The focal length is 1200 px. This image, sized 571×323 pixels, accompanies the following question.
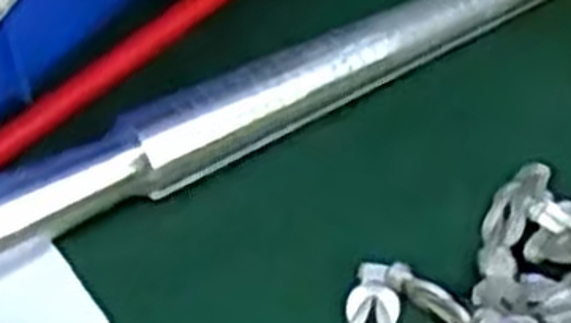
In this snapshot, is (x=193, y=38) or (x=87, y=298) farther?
(x=193, y=38)

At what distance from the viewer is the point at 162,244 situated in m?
0.329

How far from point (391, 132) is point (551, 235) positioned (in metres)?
0.059

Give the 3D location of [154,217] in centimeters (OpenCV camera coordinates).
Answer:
(-3.6, 1.6, 33.3)

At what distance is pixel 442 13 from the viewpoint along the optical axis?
35.5cm

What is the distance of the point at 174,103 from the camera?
32.5 centimetres

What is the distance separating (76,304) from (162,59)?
0.086 m

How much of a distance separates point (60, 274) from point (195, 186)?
0.046 metres

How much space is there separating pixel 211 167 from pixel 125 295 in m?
0.043

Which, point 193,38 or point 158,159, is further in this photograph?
point 193,38

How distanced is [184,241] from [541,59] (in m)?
0.128

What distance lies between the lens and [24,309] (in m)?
0.314

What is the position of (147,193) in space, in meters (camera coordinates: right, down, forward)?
(-0.037, 0.009, 0.324)

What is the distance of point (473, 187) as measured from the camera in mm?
343

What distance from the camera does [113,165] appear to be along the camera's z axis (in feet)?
1.041

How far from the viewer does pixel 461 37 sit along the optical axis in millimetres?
361

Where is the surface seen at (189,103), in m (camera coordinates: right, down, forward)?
(-0.026, -0.016, 0.325)

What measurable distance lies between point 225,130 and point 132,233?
0.038 meters

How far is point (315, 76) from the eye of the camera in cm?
33.8

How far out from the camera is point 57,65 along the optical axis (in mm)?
345
